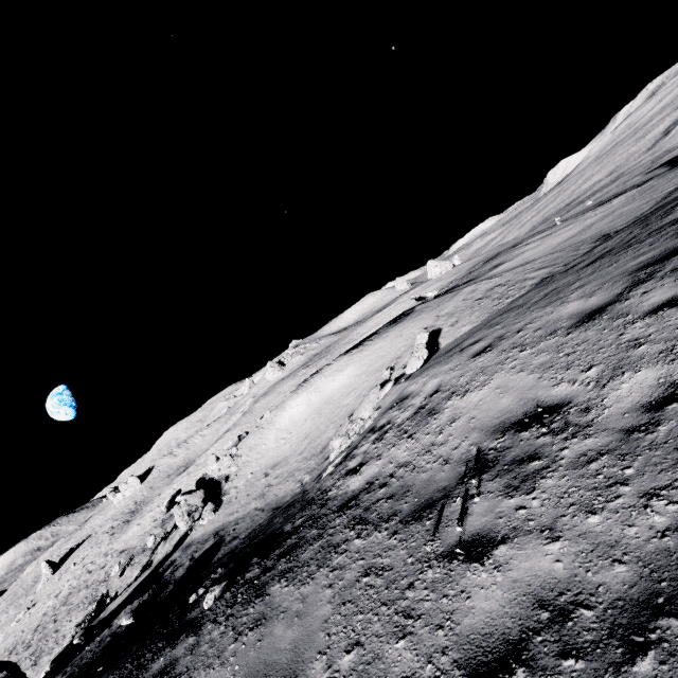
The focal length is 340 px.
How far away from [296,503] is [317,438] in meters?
4.73

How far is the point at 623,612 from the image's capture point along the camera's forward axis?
2.00 m

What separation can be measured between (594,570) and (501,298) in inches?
406

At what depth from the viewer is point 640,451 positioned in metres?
2.91

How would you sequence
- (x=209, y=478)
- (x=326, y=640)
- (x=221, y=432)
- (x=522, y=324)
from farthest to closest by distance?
1. (x=221, y=432)
2. (x=209, y=478)
3. (x=522, y=324)
4. (x=326, y=640)

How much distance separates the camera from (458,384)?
21.8ft

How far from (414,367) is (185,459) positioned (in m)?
57.0

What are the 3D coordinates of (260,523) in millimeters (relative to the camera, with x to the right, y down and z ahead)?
(-2488, 5828, 10688)

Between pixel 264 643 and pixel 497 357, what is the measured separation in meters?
5.69

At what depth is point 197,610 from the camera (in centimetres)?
630

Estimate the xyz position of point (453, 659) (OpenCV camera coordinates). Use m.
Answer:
(0.83, 2.30, 2.43)

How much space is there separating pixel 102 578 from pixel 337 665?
36384 millimetres

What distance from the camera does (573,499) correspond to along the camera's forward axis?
9.66 feet

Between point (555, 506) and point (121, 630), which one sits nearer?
point (555, 506)

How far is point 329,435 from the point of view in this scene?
41.7 feet

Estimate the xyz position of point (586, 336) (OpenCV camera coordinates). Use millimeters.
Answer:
(3703, -40, 5074)

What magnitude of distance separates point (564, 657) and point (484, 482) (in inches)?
79.7

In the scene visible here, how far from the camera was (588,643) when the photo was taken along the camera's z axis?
6.53ft

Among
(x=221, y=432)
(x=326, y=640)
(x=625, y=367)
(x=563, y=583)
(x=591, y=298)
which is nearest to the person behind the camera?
(x=563, y=583)

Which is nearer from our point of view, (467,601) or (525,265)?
(467,601)

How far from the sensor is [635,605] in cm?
199

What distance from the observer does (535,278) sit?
11.0m

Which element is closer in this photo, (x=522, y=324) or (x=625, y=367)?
(x=625, y=367)
